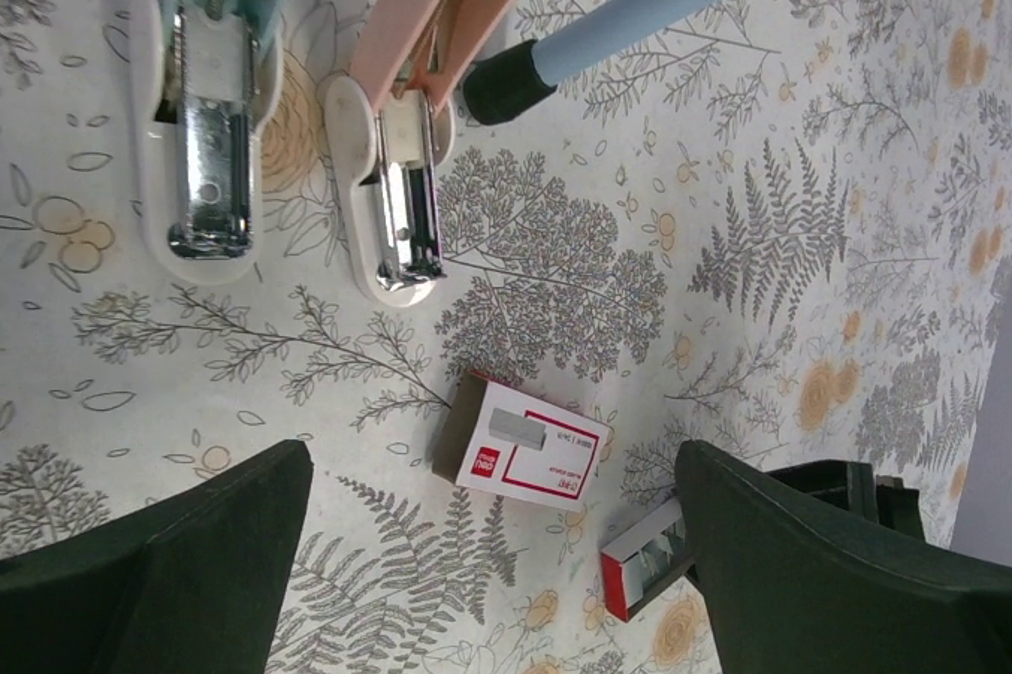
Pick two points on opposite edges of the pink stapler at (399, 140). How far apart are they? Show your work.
Physical size ≈ 3.4 cm
Opposite edges: (324, 121), (447, 152)
Size in the image = √((447 − 324)² + (152 − 121)²) = 127 px
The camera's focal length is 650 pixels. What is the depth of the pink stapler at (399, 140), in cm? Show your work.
Depth = focal length × physical size ÷ size in the image = 650 × 3.4 ÷ 127 = 17.4 cm
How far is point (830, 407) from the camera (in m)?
0.424
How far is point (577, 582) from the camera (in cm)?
29.2
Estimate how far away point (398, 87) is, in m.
0.167
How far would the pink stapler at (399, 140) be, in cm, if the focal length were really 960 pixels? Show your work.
Depth = focal length × physical size ÷ size in the image = 960 × 3.4 ÷ 127 = 25.7 cm
